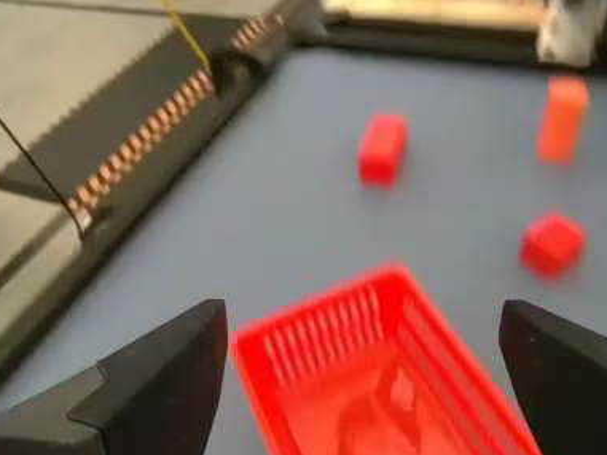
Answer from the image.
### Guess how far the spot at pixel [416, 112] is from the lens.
The distance from the camera to the spot at pixel [416, 112] is 511 mm.

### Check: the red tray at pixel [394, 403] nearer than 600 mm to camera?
yes

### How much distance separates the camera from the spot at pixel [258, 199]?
The spot at pixel [258, 199] lies at roughly 456 mm from the camera.

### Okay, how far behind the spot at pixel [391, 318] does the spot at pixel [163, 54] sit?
The extra depth of the spot at pixel [163, 54] over the spot at pixel [391, 318] is 2222 mm.

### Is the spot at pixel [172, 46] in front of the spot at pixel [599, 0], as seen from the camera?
no

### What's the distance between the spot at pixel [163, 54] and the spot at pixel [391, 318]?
Between the spot at pixel [163, 54] and the spot at pixel [391, 318], the distance is 2507 mm.

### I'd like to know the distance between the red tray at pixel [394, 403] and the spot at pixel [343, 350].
A straight line from the red tray at pixel [394, 403] to the spot at pixel [343, 350] would be 46 mm long.

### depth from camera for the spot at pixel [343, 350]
From the viewpoint of this photo, the spot at pixel [343, 350] is 328 mm away.

